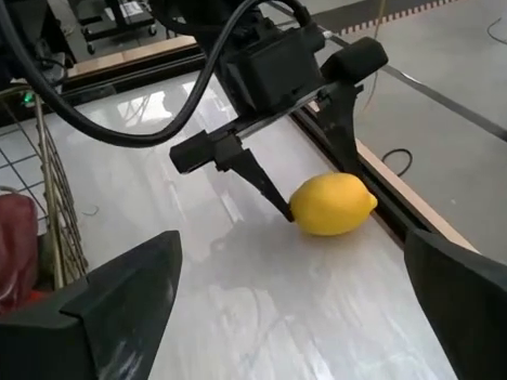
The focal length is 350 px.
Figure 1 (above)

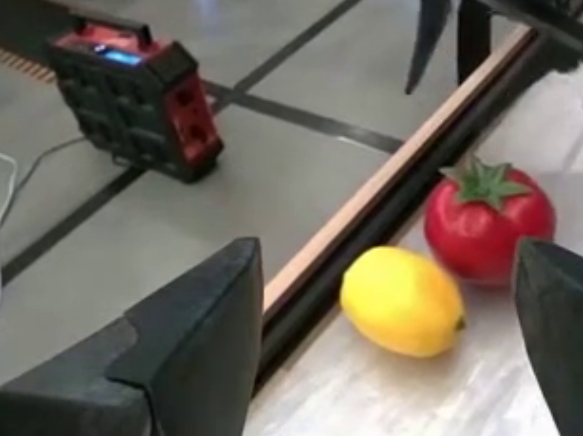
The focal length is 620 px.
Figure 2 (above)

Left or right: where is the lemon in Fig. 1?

right

